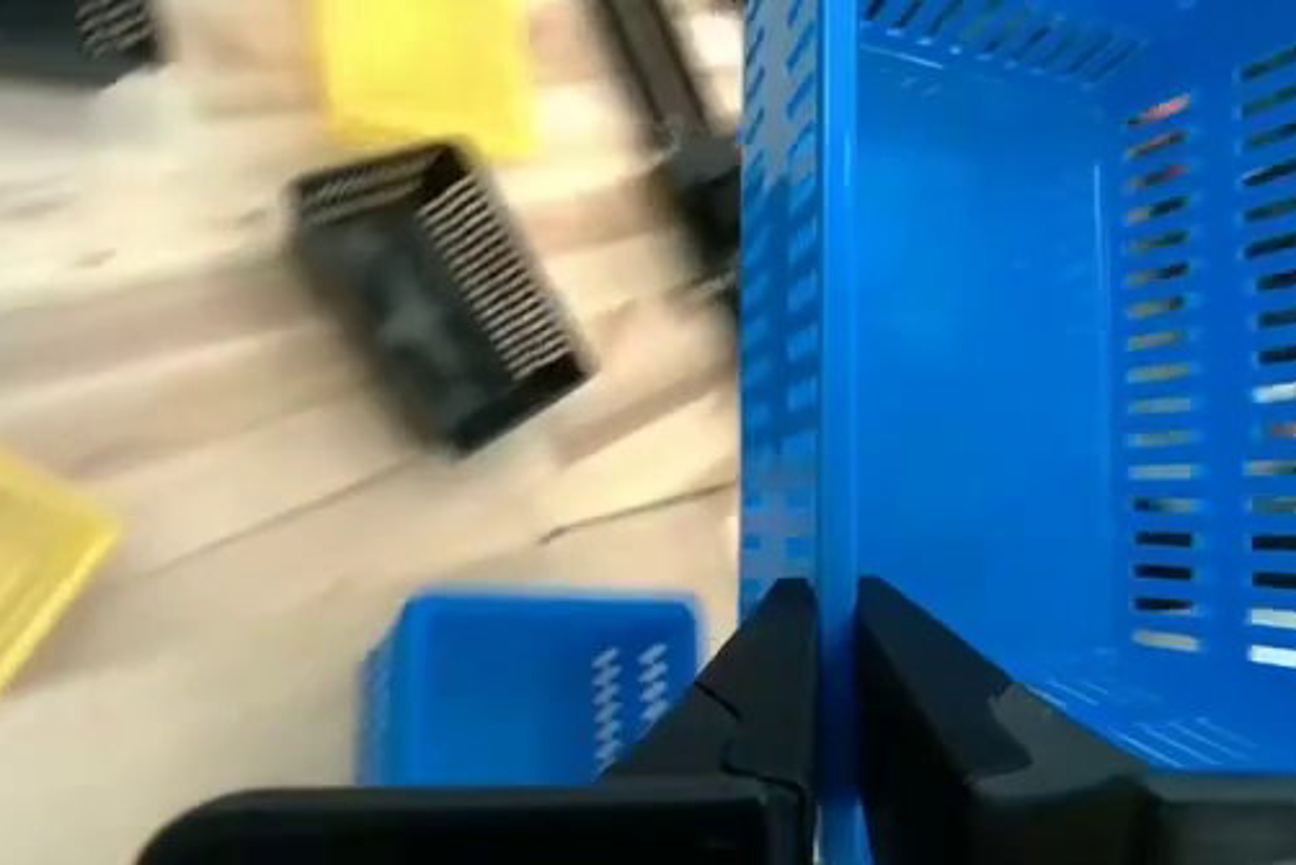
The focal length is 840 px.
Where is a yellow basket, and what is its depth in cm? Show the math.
Pixel: (422, 60)
Opposite edges: (324, 80), (530, 80)
Apparent span = 530 − 324 = 206 px
Actual span ≈ 12.4 cm
Distance from the camera = focal length × actual span / apparent span = 840 × 12.4 / 206 = 50.6 cm
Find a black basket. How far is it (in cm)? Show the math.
Pixel: (416, 262)
Opposite edges: (356, 331), (521, 240)
Apparent span = √((521 − 356)² + (331 − 240)²) = 188 px
Actual span ≈ 10.6 cm
Distance from the camera = focal length × actual span / apparent span = 840 × 10.6 / 188 = 47.4 cm
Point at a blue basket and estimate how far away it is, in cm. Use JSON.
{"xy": [1077, 189], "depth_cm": 21.2}
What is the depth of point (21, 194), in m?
0.361
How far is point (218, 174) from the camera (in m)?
0.422
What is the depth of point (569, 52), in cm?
61.6
